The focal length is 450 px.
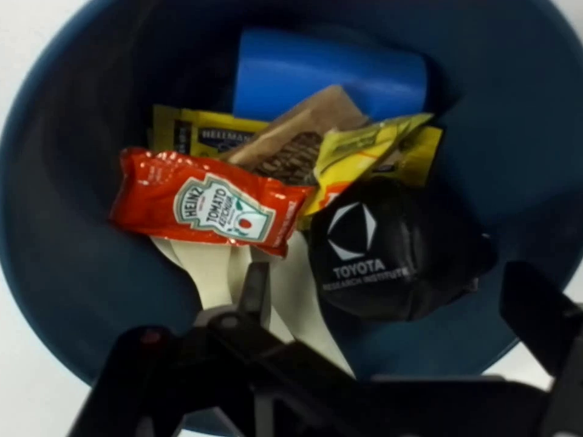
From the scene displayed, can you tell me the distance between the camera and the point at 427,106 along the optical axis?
6.42 inches

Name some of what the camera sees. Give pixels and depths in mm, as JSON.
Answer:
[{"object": "Heinz ketchup packet", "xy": [202, 201], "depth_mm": 148}]

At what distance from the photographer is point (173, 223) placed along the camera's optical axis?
154 mm

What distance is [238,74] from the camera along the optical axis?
0.441ft

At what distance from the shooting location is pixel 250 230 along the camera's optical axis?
0.504 ft

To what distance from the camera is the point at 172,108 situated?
0.479 ft

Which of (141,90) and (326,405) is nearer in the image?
(326,405)

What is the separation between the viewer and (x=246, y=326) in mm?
112

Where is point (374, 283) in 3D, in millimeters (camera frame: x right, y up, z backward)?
(28, -22, -150)

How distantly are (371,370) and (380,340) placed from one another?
0.044 feet

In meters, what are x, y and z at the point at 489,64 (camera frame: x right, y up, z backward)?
(0.058, 0.046, -0.130)

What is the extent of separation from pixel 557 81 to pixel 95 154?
13.2 cm

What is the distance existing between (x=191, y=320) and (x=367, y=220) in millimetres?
84

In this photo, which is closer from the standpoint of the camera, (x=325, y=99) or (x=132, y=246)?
(x=325, y=99)

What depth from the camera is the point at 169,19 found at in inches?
4.72

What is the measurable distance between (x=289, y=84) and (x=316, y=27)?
23mm

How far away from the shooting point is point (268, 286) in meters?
0.147

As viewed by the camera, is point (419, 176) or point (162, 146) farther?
point (419, 176)
